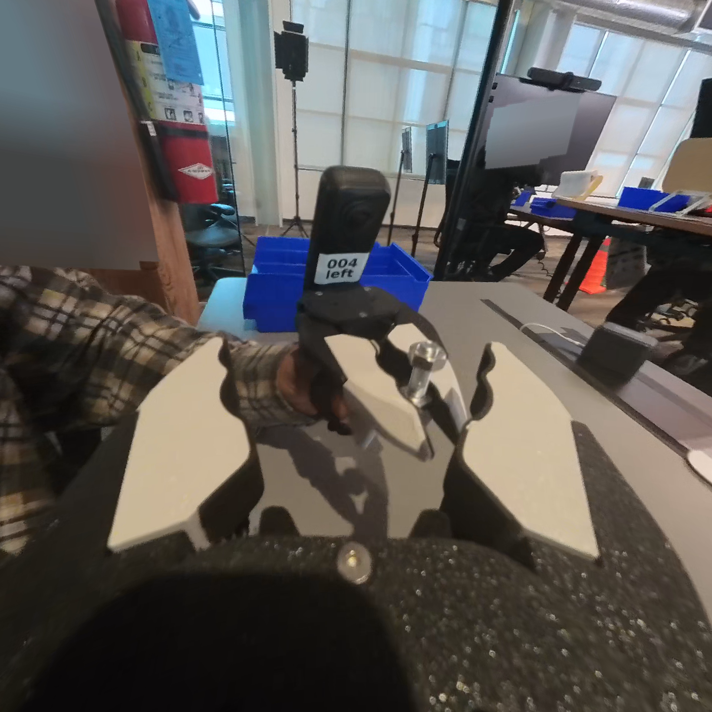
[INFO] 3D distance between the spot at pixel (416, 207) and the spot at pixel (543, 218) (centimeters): 318.5
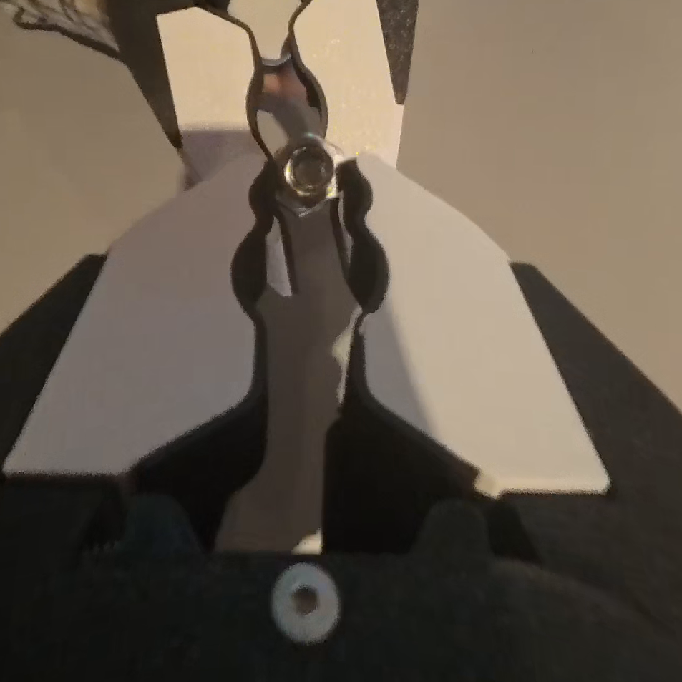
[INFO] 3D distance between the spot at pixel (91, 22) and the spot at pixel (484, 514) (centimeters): 25.6
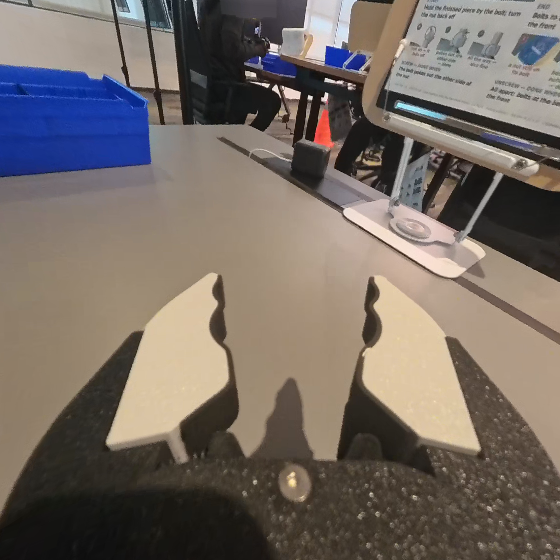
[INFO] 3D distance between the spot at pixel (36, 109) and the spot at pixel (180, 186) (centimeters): 19.3
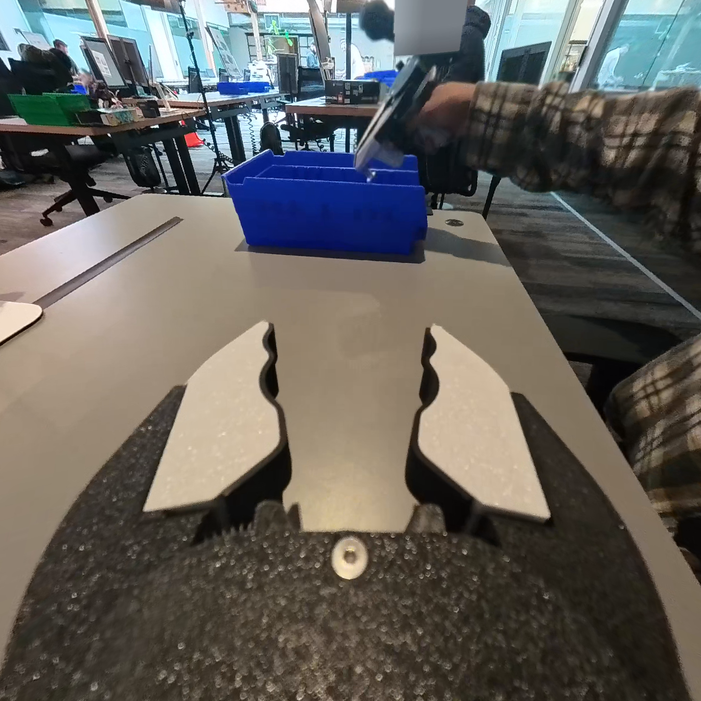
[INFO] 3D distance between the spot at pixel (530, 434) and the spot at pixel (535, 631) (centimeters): 4.3
